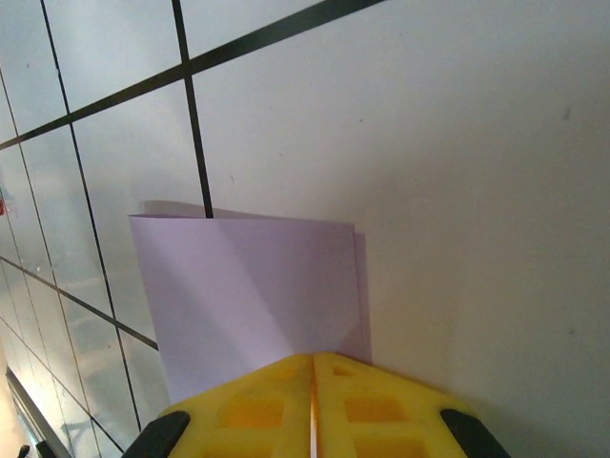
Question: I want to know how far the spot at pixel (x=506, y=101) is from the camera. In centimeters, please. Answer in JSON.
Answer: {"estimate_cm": 5.4}

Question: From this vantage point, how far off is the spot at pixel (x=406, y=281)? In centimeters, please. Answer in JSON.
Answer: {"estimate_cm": 7.2}

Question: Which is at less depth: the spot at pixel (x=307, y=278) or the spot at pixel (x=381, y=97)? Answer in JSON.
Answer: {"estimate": "spot at pixel (x=381, y=97)"}

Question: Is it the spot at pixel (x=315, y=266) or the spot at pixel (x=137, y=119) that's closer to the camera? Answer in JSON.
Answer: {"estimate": "spot at pixel (x=315, y=266)"}

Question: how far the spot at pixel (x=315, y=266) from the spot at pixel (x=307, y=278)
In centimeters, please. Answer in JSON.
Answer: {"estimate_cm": 0.4}

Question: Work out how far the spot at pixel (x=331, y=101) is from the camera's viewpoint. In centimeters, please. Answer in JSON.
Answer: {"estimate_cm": 7.4}

